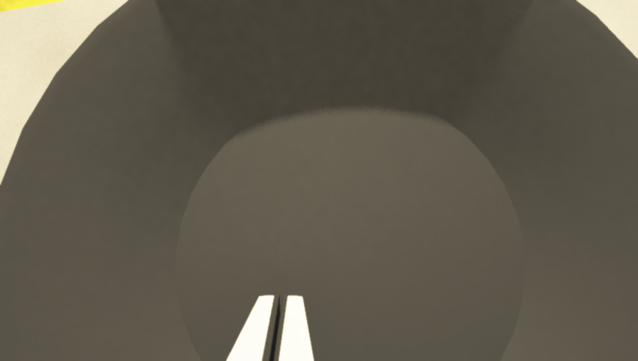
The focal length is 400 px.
### Please determine how far apart the plate at (329, 183) and point (536, 277) are. In cm, please. A rough figure will do.
Around 6 centimeters.

### Estimate depth: point (445, 311). In cm, please. A rough figure will do.
Around 11 centimeters.

### Point (536, 277) is how far from the camera? In cm, please. A rough figure will do.
Around 11 centimeters.

### Estimate the distance that separates point (458, 277) and point (238, 198). In cm, please. A rough figure will do.
Around 6 centimeters.

### Give me the range from the camera to point (42, 101). In cm, please. A rough figure will do.
Around 9 centimeters.

### Give me the range from the camera to point (458, 277). In cm, please. A rough figure will do.
Around 11 centimeters.

### Say the depth of the plate at (329, 183). In cm, please. A rough figure will do.
Around 11 centimeters.

### Estimate how far from the lens point (310, 256) is. In cm, please. A rough figure will do.
Around 11 centimeters.

